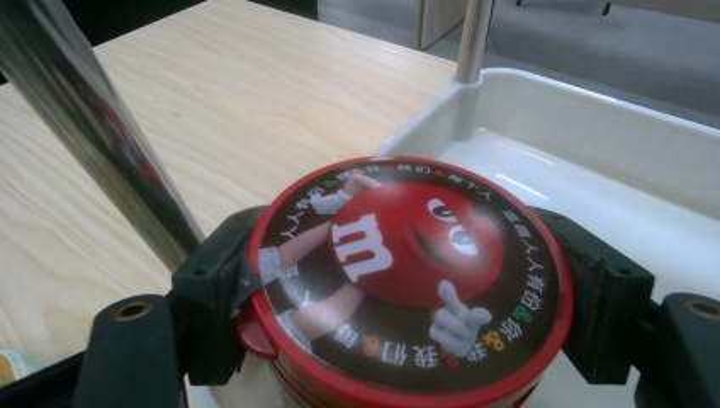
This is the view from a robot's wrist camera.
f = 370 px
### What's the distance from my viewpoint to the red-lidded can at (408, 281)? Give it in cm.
about 7.1 centimeters

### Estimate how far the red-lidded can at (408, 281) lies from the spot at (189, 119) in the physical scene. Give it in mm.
about 292 millimeters

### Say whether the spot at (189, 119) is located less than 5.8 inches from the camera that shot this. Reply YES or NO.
NO

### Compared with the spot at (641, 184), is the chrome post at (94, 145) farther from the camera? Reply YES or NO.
NO

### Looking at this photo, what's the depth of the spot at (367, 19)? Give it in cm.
about 190.1 centimeters

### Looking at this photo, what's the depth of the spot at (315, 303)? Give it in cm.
about 6.8 centimeters

